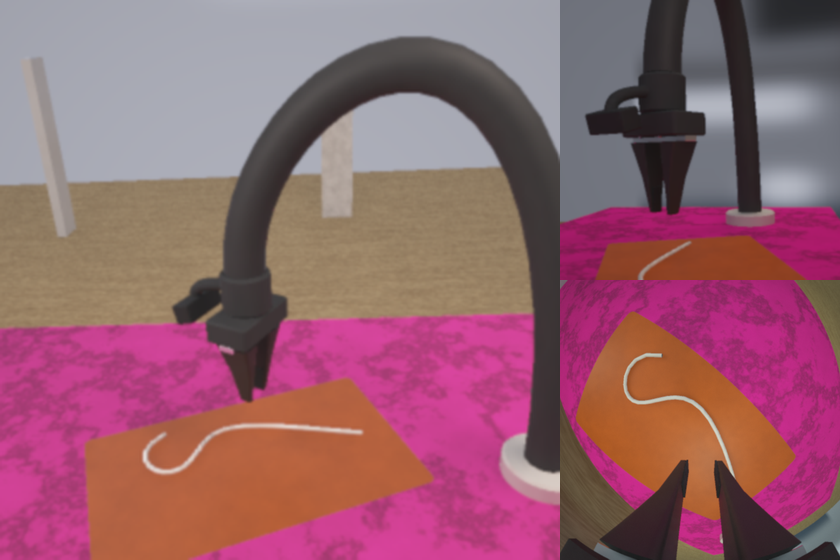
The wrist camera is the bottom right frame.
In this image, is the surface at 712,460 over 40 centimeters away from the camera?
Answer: no
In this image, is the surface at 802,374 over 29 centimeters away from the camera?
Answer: no
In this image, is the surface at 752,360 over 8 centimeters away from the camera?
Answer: yes
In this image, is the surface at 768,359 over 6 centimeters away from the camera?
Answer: yes
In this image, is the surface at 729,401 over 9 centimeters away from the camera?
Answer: yes
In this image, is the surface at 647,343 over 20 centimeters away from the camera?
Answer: no
